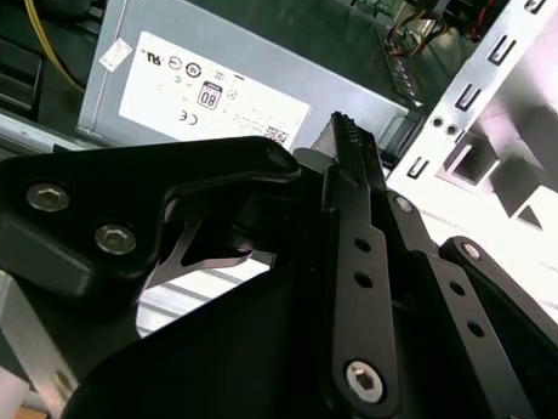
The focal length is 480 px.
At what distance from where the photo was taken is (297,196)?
4.59 inches

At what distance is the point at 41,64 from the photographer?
216mm

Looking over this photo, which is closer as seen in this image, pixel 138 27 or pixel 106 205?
pixel 106 205

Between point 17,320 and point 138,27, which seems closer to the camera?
point 17,320

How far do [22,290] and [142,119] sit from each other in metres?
0.157

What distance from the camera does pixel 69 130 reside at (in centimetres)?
23.0

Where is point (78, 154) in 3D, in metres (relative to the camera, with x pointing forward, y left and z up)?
(0.090, 0.037, 0.010)

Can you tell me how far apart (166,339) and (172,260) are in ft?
0.107

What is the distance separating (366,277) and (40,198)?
0.184ft

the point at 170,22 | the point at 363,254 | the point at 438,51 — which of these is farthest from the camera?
the point at 438,51

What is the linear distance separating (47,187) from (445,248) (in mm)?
89

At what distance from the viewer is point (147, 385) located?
6.3 centimetres

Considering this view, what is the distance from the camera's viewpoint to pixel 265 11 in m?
0.225

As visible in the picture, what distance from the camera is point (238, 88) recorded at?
0.209m

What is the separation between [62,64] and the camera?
28.1cm

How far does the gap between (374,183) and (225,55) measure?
0.103m

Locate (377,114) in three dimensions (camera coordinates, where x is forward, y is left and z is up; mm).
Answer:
(209, -44, 42)

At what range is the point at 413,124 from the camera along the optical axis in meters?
0.210

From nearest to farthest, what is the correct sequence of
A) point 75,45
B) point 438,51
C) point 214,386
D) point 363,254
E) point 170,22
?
1. point 214,386
2. point 363,254
3. point 170,22
4. point 438,51
5. point 75,45

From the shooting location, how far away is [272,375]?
0.072 meters

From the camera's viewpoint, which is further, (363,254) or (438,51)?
(438,51)

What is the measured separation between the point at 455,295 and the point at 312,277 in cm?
2.8

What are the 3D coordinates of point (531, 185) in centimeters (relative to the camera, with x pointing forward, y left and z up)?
(36.0, -19.6, 1.9)
